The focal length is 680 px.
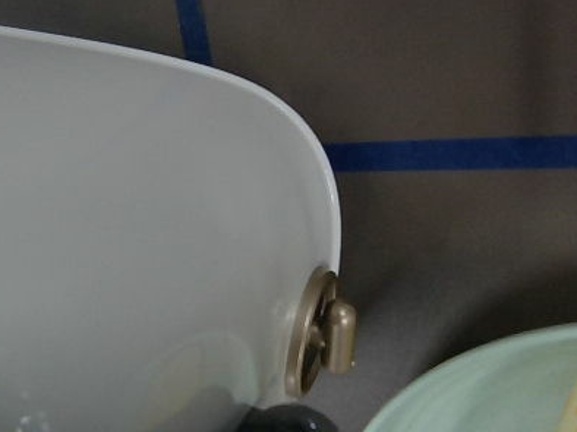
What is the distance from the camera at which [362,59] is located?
0.216 metres

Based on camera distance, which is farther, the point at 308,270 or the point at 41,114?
the point at 308,270

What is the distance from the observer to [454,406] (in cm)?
23.9

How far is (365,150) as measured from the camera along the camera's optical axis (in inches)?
8.86

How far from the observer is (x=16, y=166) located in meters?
0.135

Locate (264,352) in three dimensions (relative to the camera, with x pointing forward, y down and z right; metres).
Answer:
(0.166, 0.033, -0.006)

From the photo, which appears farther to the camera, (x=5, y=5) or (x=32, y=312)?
(x=5, y=5)

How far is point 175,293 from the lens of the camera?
13.9 cm

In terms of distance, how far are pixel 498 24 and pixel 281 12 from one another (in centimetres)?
6.5

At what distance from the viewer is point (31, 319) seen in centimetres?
11.4

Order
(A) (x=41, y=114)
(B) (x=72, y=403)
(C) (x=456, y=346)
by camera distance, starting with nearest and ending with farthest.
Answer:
(B) (x=72, y=403), (A) (x=41, y=114), (C) (x=456, y=346)

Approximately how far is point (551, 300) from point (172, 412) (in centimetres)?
13.9

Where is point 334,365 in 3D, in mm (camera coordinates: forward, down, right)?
(195, 42, 13)

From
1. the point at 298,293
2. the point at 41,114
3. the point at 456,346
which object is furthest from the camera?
the point at 456,346

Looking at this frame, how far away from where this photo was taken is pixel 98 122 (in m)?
0.159

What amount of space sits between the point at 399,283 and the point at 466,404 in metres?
0.047

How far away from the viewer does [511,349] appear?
208mm

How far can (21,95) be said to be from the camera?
0.162m

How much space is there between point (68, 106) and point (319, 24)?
0.089 metres

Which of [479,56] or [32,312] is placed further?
[479,56]

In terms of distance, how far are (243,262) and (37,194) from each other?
51 mm

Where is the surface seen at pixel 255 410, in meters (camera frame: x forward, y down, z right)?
(0.162, 0.046, -0.008)
